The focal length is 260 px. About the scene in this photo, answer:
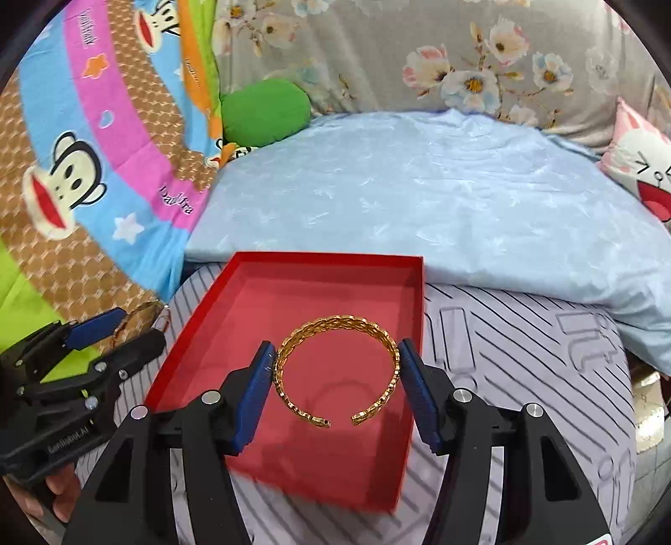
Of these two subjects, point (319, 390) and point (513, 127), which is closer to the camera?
point (319, 390)

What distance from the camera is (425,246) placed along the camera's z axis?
0.982 ft

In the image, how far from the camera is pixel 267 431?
205 mm

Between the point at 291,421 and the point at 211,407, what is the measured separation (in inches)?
6.65

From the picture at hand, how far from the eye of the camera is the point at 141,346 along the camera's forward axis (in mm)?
111

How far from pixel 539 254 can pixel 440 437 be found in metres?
0.316

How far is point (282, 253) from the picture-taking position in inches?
12.21

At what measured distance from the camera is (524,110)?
23.53 inches

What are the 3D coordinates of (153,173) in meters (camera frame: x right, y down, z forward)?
(-0.390, -0.231, 0.415)

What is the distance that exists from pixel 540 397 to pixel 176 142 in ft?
2.566

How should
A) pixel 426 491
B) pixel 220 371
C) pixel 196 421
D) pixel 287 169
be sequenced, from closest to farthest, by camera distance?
pixel 196 421 → pixel 426 491 → pixel 220 371 → pixel 287 169

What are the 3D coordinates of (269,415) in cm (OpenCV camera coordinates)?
(-6.3, 12.5, 21.6)

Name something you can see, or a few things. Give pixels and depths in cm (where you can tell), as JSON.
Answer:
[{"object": "bangle", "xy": [140, 312]}, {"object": "grey striped sheet", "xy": [524, 356], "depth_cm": 20.6}, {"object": "woven gold open cuff bracelet", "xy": [335, 325]}]

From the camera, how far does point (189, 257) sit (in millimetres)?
398

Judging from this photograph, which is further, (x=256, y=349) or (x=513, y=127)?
(x=513, y=127)

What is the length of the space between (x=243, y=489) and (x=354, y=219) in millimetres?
352

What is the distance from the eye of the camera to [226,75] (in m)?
0.658

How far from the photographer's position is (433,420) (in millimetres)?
67
